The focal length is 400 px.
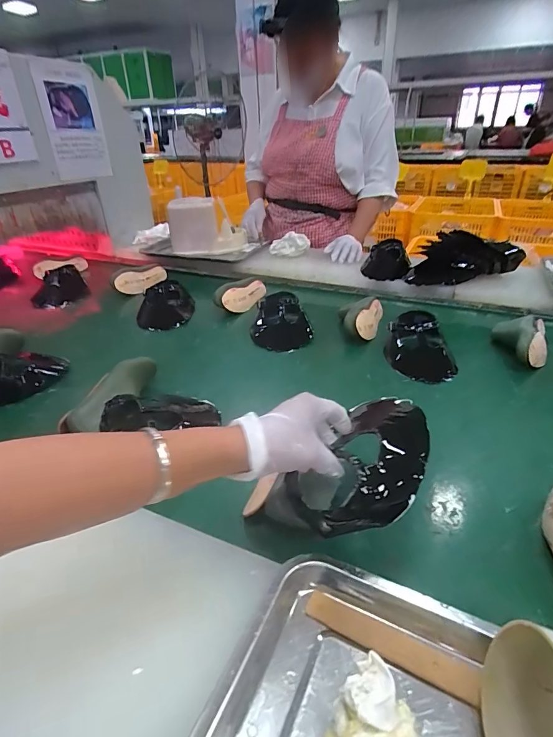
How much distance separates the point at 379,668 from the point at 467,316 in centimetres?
92.2

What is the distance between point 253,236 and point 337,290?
1.423ft

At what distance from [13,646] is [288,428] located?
0.971 ft

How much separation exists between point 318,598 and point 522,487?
33.0 cm

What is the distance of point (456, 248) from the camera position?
1009 mm

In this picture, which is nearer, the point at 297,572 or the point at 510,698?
the point at 510,698

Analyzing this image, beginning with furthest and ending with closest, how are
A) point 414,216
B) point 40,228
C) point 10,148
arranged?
1. point 414,216
2. point 40,228
3. point 10,148

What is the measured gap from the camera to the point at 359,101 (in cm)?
112.3

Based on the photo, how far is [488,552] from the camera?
44.8 centimetres

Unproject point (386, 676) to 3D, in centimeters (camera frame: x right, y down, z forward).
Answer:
(7.1, 20.0, 25.7)

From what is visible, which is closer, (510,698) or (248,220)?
(510,698)

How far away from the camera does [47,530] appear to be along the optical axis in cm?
26.2

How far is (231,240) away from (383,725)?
4.226 feet

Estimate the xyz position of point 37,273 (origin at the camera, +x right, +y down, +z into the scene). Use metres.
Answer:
(-0.784, -0.312, 1.300)

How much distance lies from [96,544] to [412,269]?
98.1cm

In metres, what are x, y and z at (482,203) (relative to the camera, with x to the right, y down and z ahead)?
(1.148, -0.922, 2.209)

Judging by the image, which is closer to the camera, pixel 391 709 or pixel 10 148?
pixel 391 709

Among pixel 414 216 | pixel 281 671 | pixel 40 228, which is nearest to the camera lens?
pixel 281 671

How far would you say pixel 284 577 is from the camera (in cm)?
35.0

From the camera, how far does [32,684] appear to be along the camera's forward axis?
1.011 feet

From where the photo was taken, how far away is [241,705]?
278 millimetres

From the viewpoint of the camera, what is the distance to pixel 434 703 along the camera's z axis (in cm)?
28.4

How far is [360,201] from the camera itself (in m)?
1.265
